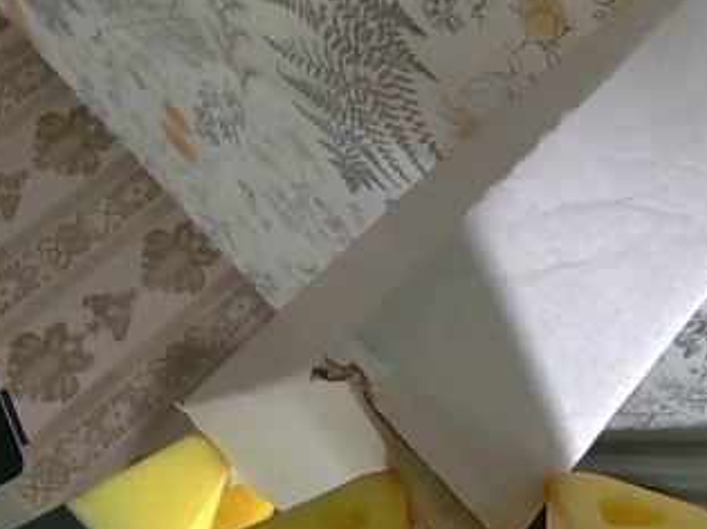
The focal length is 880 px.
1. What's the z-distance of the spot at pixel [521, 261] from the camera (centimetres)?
9.2 centimetres.
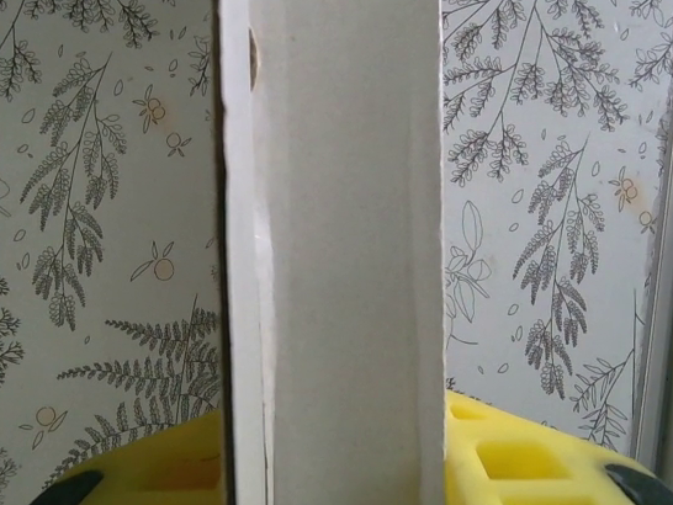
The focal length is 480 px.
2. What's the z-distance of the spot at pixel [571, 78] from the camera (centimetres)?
20.3 centimetres.
